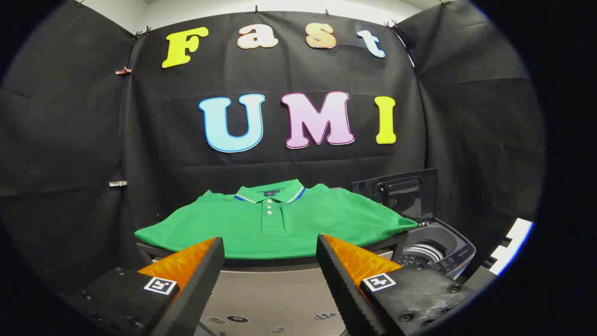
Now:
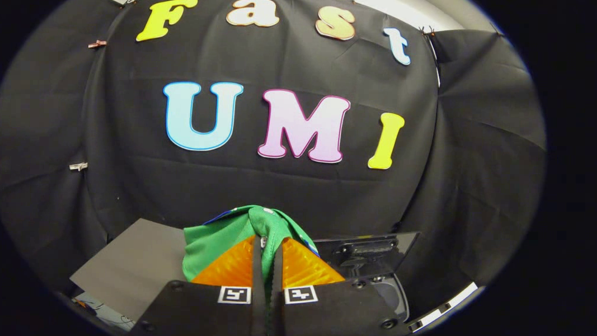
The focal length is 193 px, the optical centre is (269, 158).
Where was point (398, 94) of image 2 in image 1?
[383, 81]
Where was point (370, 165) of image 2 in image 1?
[378, 141]
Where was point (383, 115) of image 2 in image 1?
[376, 99]
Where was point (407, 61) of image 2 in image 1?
[383, 54]
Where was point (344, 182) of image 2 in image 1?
[362, 159]
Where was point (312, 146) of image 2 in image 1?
[328, 133]
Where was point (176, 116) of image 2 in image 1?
[213, 126]
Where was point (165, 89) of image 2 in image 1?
[200, 105]
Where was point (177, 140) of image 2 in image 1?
[218, 146]
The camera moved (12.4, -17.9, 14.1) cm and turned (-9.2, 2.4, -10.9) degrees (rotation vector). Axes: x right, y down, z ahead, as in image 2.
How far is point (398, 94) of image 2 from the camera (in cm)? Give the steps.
In image 1: (383, 81)
Lens distortion: too large to triangulate
Depth by eye ≈ 71.6 cm
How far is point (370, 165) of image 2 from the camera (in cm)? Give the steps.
In image 1: (378, 141)
Lens distortion: too large to triangulate
Depth by eye ≈ 79.7 cm
